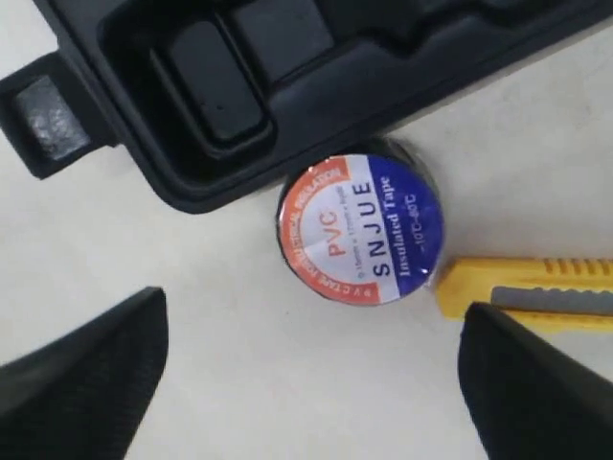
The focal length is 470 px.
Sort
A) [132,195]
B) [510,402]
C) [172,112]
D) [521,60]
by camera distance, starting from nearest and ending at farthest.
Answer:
[510,402] → [521,60] → [172,112] → [132,195]

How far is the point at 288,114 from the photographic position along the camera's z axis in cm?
13.0

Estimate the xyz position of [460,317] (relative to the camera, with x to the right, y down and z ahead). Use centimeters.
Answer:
(5.3, 3.7, 16.2)

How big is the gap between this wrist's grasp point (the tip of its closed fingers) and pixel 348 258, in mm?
37

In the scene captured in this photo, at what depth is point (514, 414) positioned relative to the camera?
0.307 ft

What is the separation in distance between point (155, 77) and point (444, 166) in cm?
9.4

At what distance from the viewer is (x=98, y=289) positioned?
0.627 feet

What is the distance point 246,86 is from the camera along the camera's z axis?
5.78 inches

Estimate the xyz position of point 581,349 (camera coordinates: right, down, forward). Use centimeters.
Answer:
(9.5, 4.8, 16.3)

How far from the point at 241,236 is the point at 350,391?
76mm

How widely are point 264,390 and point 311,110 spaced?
0.123 metres

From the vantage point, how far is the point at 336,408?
0.192 metres

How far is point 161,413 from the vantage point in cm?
21.0

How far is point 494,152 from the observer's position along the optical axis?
146 mm

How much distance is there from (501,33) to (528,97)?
32 mm

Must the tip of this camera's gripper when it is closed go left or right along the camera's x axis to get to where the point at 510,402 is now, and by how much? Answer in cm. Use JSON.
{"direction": "right", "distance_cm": 3.9}

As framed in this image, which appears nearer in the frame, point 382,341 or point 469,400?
point 469,400

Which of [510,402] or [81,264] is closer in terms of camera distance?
[510,402]

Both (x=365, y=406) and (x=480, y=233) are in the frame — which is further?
(x=365, y=406)

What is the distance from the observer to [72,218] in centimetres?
18.1

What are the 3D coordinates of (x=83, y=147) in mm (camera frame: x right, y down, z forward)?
(-62, -18, 133)

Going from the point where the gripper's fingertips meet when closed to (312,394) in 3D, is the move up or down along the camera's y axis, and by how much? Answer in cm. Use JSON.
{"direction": "down", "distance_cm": 4.1}

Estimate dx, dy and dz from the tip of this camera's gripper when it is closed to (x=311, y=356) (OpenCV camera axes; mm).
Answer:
(1, 23, 65)

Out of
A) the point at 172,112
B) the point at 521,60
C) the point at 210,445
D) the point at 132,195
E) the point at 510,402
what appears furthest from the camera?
the point at 210,445

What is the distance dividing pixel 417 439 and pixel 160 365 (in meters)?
0.121

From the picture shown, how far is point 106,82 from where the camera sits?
13.2 centimetres

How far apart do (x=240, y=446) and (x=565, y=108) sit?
7.17 inches
